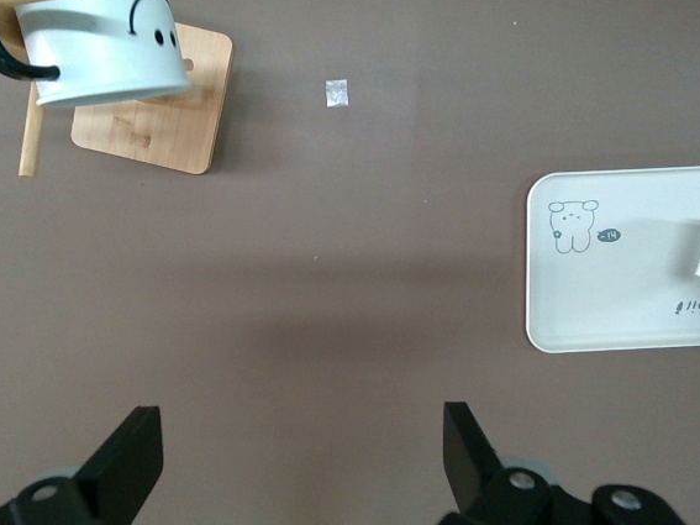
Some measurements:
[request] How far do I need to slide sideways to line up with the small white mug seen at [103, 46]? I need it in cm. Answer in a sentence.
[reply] The left/right gap between the gripper fingers and the small white mug measures 11.3 centimetres to the left.
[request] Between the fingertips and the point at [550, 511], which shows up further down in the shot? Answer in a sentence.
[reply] In the shot, the point at [550, 511] appears further down.
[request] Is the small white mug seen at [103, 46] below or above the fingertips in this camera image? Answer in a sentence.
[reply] In the camera image, the small white mug seen at [103, 46] is above the fingertips.
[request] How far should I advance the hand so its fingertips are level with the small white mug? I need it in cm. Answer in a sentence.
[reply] Along the tool axis, the small white mug sits beyond the tool tip by 9.9 centimetres.
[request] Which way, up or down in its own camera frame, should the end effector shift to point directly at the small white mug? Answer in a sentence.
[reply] To aim directly at the small white mug, the end effector must shift, in its own camera frame, up.
